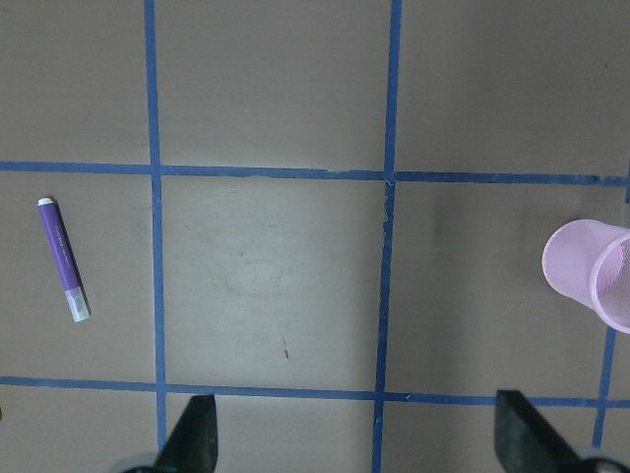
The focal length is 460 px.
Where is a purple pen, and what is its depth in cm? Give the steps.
Position in the image: (49, 212)
Edge pixels: (44, 198), (83, 320)
Size in pixels = sqrt((83 - 44)**2 + (320 - 198)**2) = 128 px
True size ~ 13.5 cm
Depth = focal length * true size / size in pixels = 460 * 13.5 / 128 = 48.5 cm
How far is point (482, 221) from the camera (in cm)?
46.7
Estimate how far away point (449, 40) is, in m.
0.442
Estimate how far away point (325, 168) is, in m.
0.464
